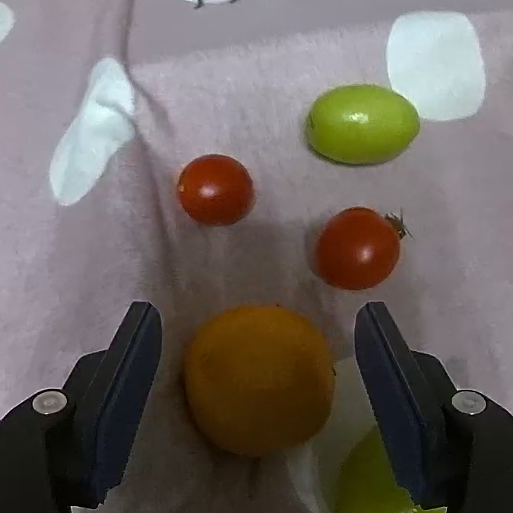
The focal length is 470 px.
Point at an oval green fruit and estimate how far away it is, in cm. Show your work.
Position in the image: (357, 122)
Opposite edges: (362, 83), (362, 164)
Size in pixels = 164 - 83 = 81 px
Real size ≈ 3.5 cm
Depth = focal length × real size / size in pixels = 470 × 3.5 / 81 = 20.3 cm
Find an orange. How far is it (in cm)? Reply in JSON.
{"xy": [255, 366], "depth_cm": 11.6}
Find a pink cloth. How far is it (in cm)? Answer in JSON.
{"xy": [23, 88], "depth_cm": 24.8}
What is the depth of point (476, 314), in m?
0.16
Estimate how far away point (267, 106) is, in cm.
21.7
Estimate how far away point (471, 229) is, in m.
0.19
